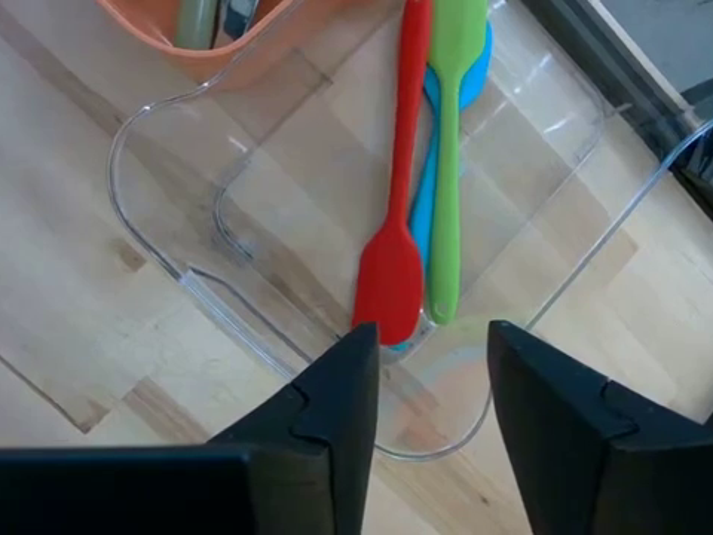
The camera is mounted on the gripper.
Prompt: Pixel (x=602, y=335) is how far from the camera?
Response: The depth is 12 in.

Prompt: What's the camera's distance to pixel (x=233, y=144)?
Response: Close to 11 in.

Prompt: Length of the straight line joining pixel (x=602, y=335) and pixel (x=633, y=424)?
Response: approx 11 in

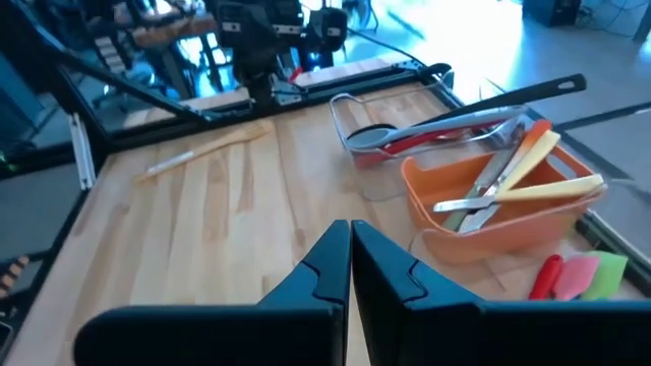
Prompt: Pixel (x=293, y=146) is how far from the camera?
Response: The depth is 25 in.

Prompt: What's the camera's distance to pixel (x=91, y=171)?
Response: Close to 25 in.

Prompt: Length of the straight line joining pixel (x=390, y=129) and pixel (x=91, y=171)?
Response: approx 23 in

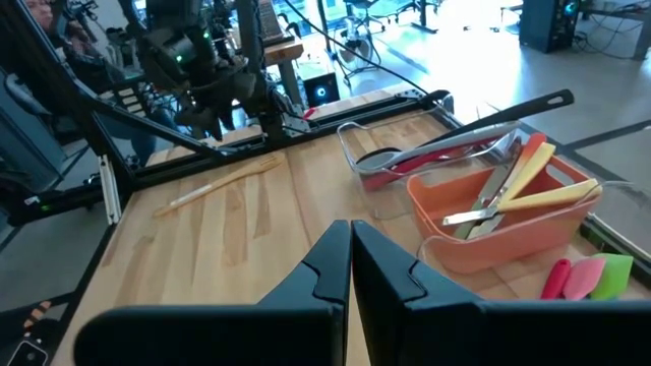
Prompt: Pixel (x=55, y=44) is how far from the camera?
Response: The depth is 24 in.

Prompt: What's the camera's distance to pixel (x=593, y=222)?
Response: Close to 17 in.

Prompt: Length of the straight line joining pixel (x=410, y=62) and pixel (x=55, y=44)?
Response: approx 134 in

